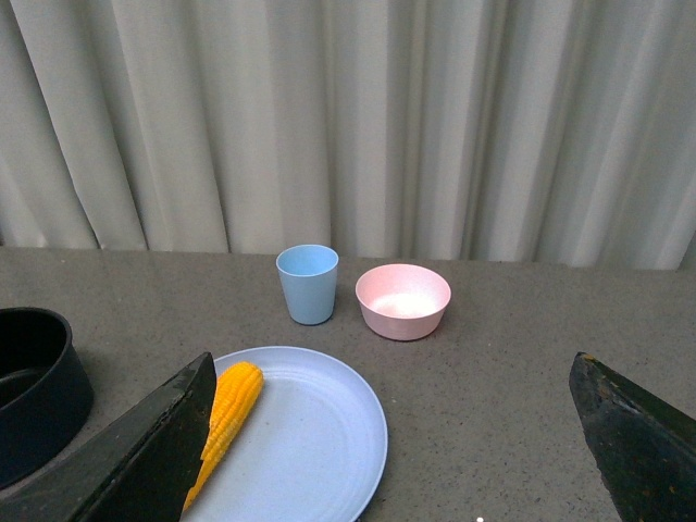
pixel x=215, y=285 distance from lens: 634 mm
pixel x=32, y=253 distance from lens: 731 mm
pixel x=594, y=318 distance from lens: 559 mm
